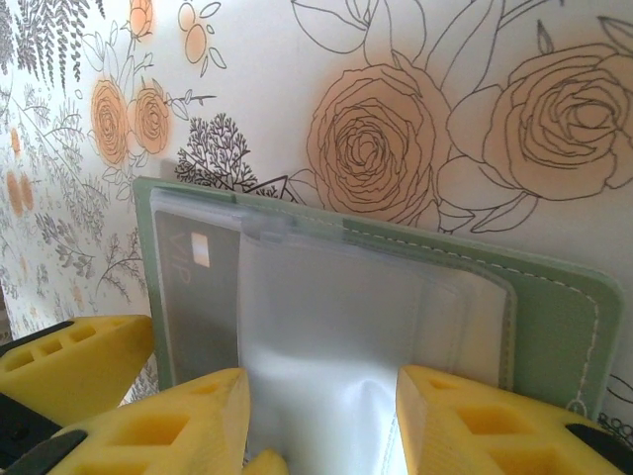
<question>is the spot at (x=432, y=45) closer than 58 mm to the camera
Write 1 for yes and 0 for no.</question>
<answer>0</answer>
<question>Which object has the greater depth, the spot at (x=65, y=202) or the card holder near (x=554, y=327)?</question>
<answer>Probably the spot at (x=65, y=202).</answer>
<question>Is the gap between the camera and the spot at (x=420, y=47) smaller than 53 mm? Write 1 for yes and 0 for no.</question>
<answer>0</answer>
